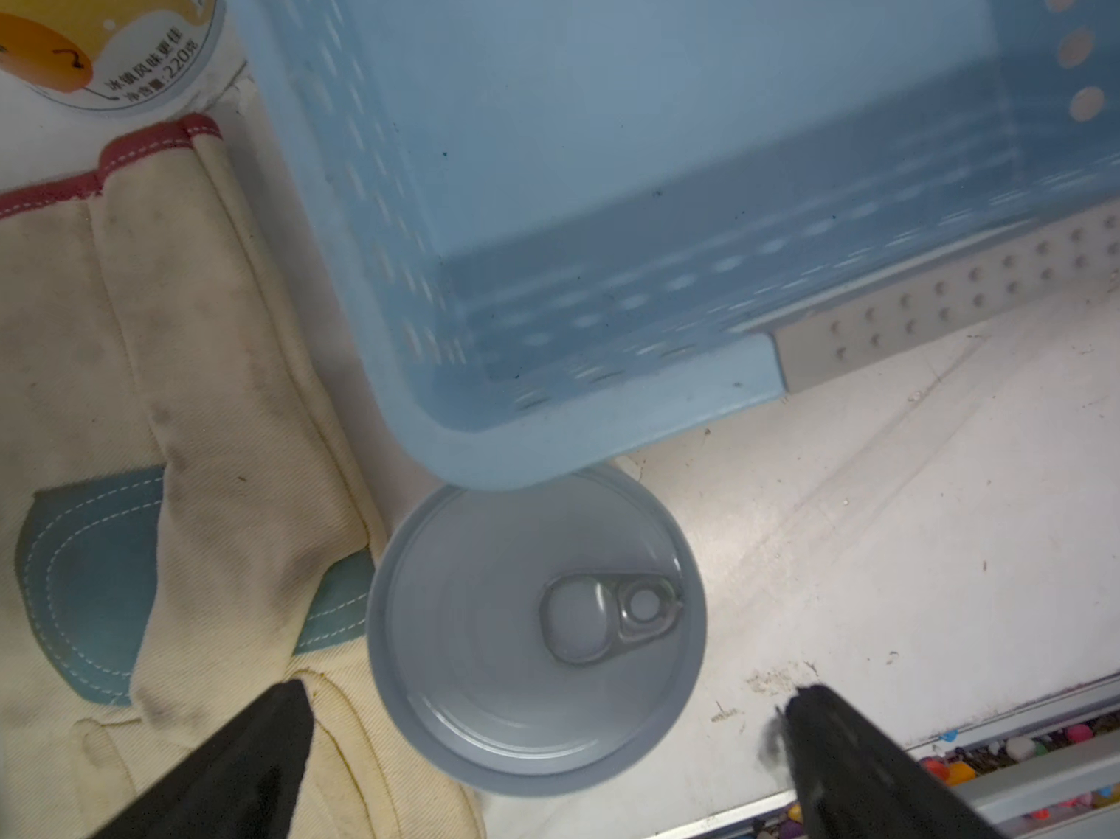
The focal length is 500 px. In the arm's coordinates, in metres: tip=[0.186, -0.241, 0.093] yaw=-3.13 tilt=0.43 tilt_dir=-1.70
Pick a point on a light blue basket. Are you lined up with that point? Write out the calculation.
Light blue basket: pixel (589, 178)
Where the gripper would land: (550, 665)
Offset right in the picture: about 0.015 m
Offset up in the picture: about 0.123 m
Picture right, in the arm's axes = (cos(yaw), sin(yaw)) = (cos(-3.13), sin(-3.13)) = (-1.000, -0.012)
Picture up, in the arm's axes = (-sin(yaw), cos(yaw)) = (0.012, -1.000)
Move = offset right * picture right + offset up * picture up = 0.015 * (-1.000, -0.012) + 0.123 * (0.012, -1.000) = (-0.014, -0.123) m
Goal = tip + move = (0.186, -0.241) + (-0.014, -0.123) = (0.172, -0.364) m
Distance to move = sqrt((-0.014)^2 + (-0.123)^2) = 0.124 m
Lined up (within 0.02 m)? 0.124 >= 0.02, so no
